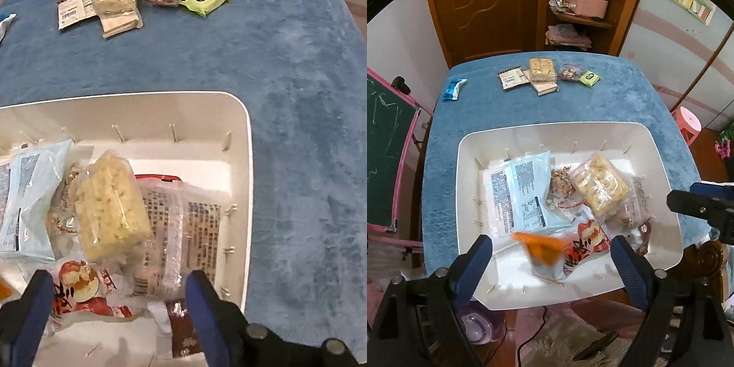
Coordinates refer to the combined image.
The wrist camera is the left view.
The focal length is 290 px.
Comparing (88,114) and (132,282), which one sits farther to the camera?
(88,114)

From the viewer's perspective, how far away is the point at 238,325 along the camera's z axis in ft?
0.28

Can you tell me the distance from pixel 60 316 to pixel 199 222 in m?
0.16

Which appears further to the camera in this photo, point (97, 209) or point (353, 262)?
point (353, 262)

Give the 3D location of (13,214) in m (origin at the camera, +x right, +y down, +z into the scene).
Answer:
(-0.172, 0.031, 0.252)

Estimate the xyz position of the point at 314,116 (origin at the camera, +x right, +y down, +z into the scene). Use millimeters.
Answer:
(161, -80, 309)

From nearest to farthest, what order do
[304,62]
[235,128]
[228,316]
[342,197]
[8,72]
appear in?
[228,316], [235,128], [342,197], [304,62], [8,72]

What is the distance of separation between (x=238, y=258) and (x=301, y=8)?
39.1cm

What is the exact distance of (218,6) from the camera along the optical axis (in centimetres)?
36.6

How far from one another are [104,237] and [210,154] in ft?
0.48

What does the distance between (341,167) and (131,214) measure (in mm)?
241

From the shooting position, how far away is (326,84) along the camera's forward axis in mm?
320

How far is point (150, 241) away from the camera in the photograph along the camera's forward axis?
224 mm

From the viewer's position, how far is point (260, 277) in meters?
0.27

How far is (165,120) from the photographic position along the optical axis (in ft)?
0.89

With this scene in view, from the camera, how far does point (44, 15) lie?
397mm

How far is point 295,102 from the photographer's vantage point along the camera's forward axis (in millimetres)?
315
